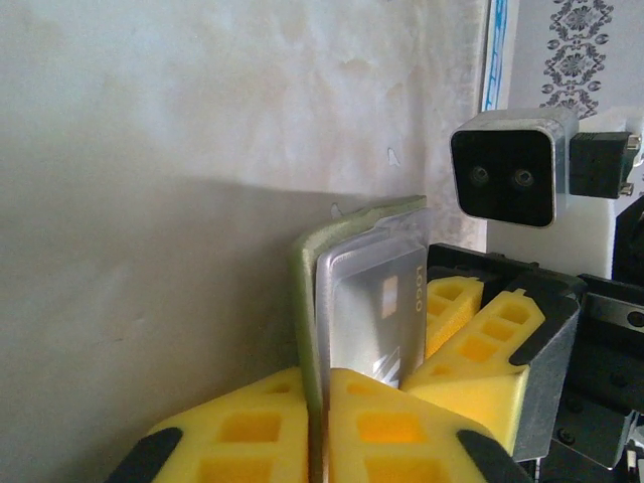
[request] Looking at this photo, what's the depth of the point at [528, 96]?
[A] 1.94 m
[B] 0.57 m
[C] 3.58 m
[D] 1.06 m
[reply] [B]
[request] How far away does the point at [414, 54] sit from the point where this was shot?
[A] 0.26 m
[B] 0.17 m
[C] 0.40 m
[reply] [B]
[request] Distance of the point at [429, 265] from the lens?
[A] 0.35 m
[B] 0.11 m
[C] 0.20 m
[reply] [C]
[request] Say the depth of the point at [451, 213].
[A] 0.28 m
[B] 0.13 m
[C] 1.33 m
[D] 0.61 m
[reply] [A]
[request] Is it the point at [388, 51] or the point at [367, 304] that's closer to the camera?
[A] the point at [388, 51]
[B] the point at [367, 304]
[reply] [B]
